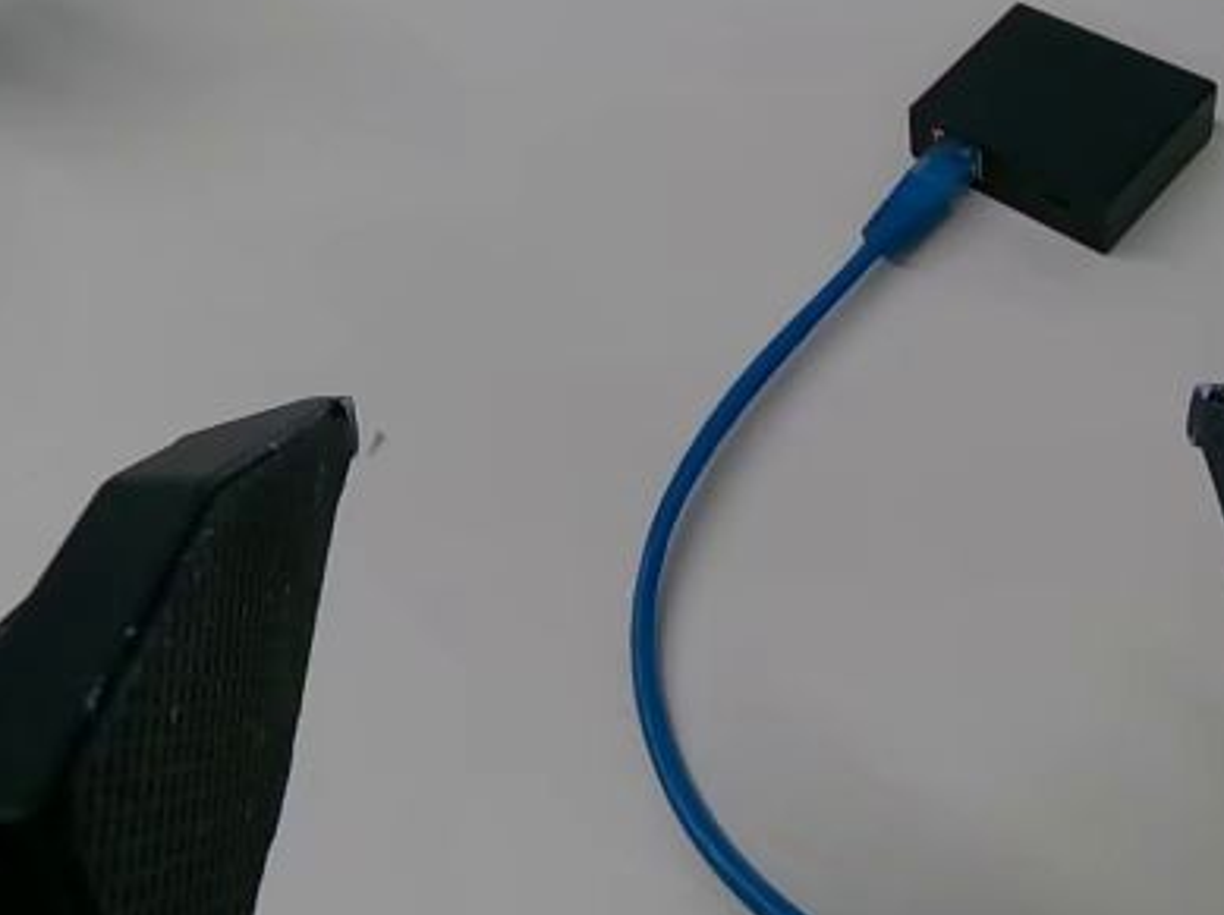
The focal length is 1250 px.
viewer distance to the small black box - 267 millimetres.
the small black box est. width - 53 millimetres.
